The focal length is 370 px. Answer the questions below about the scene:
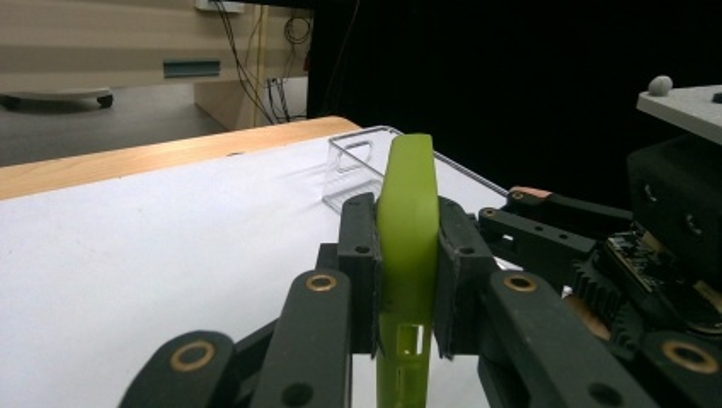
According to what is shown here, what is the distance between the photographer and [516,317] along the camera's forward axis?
0.062 metres

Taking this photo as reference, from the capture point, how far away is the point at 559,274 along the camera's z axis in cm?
15.1

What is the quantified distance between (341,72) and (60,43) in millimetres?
878

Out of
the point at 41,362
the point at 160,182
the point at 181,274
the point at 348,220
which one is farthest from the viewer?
the point at 160,182

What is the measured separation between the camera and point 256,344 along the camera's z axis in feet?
0.229

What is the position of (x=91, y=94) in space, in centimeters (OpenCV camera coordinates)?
(-124.7, -50.6, 168.7)

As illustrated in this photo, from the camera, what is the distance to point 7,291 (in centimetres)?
24.7

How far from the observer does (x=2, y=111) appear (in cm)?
155.2

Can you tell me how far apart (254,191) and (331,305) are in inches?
13.98

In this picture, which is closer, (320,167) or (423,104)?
(320,167)

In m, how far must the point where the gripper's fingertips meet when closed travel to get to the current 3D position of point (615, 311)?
0.089

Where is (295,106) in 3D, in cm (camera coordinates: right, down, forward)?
(-33.3, -49.1, 185.5)

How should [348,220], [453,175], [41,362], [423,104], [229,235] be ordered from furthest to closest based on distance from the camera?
[423,104] > [453,175] > [229,235] > [41,362] > [348,220]

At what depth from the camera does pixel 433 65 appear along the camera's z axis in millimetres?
1197

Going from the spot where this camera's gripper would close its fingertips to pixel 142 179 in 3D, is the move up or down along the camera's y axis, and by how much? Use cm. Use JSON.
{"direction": "up", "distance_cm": 3.3}

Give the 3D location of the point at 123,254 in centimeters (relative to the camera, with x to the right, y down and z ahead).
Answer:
(-19.0, 4.0, 29.3)

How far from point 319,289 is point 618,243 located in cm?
12.6

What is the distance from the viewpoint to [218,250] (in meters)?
0.317

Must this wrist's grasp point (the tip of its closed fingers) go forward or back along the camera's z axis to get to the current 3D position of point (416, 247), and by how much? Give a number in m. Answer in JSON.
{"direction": "back", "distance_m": 0.024}

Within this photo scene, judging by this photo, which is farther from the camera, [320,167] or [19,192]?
[320,167]

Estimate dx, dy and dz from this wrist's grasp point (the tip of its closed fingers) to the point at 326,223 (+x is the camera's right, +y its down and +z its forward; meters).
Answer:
(-0.046, 0.013, 0.265)

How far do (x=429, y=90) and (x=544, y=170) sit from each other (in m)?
0.449

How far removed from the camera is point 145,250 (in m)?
0.301

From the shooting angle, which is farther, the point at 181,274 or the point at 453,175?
the point at 453,175

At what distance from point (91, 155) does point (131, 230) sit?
0.586 feet

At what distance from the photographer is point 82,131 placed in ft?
5.100

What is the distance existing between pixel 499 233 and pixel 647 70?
0.915 metres
